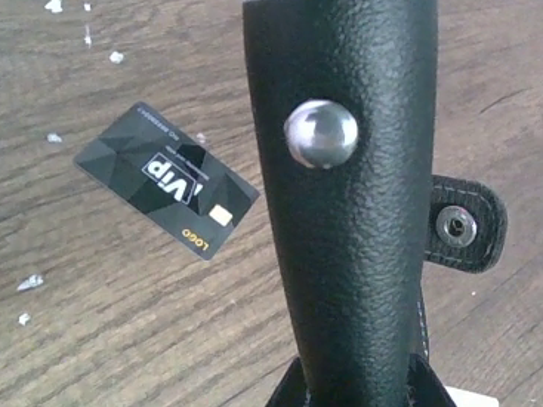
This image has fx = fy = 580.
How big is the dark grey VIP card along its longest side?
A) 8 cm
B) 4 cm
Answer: A
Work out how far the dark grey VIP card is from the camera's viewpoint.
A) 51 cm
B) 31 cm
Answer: B
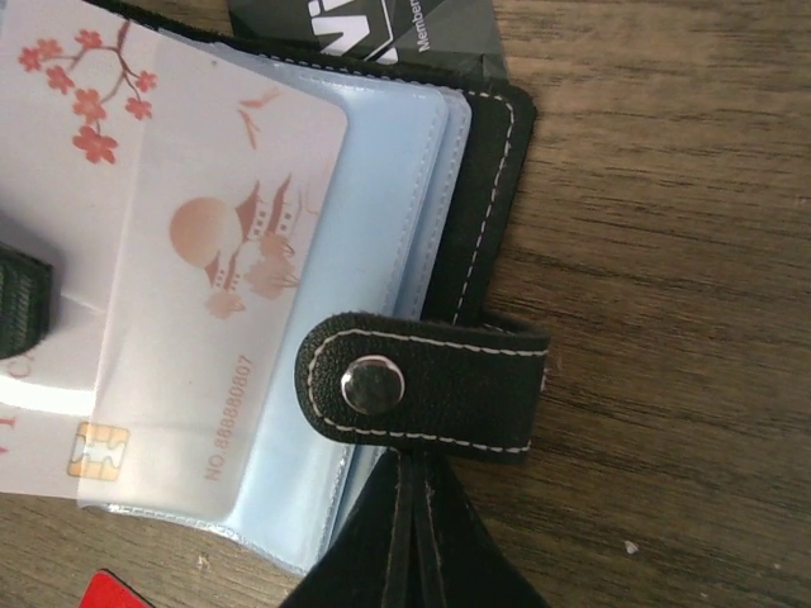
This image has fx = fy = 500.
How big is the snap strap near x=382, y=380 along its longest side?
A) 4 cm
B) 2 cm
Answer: A
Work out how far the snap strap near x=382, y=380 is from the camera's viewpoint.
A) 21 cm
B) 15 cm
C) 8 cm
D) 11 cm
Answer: C
